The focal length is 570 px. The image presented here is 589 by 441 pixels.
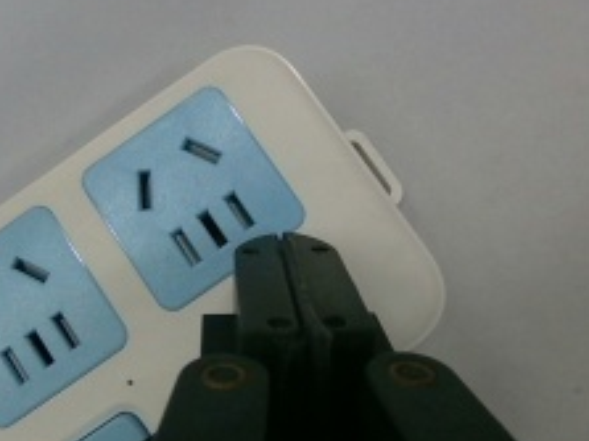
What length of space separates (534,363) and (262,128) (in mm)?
85

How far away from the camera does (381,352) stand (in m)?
0.079

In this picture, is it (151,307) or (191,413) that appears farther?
(151,307)

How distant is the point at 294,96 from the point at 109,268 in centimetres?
5.1

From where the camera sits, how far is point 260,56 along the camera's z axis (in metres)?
0.118

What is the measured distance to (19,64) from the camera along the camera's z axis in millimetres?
147

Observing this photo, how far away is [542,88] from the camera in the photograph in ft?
0.485

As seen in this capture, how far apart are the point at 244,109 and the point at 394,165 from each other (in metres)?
0.046

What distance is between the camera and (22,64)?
0.481 feet

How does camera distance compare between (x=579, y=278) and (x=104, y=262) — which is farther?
(x=579, y=278)

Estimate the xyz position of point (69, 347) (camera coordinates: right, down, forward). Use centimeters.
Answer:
(-4.5, 2.5, 10.9)

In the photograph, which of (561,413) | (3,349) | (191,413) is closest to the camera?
(191,413)

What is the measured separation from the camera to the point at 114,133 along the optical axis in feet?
0.378

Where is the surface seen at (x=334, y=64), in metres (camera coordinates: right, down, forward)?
(0.009, -0.039, 0.148)

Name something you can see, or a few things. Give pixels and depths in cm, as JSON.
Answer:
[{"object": "white power strip", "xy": [72, 310], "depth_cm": 11.0}]

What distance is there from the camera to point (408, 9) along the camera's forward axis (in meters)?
0.150

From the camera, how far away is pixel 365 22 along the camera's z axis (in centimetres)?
14.9
